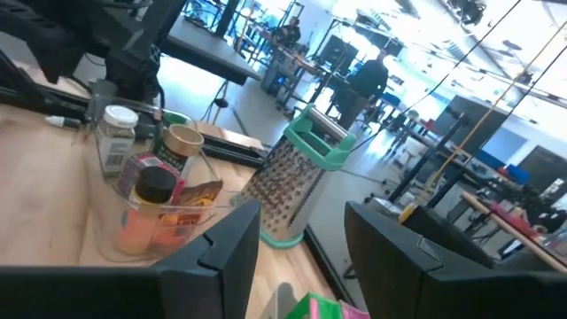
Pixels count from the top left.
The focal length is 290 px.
Query: If the screen darkens row by row starting at the bottom, which of the small bottle at pixel x=152, y=191 or the white cap at pixel x=120, y=116 goes dark first?
Result: the small bottle
Query: To tap the small bottle at pixel x=152, y=191 on the edge nearest to the gripper, which edge should the gripper aim for, right or left as seen by the camera?
Result: right
Query: Would shifting the gripper slightly rightward, as seen by the camera, bring it nearer to the small bottle at pixel x=152, y=191?
Result: no
Query: Drag the white cap at pixel x=120, y=116 horizontally toward the nearest side edge of the frame. Which of its sides is at the back, right or left?
Result: right
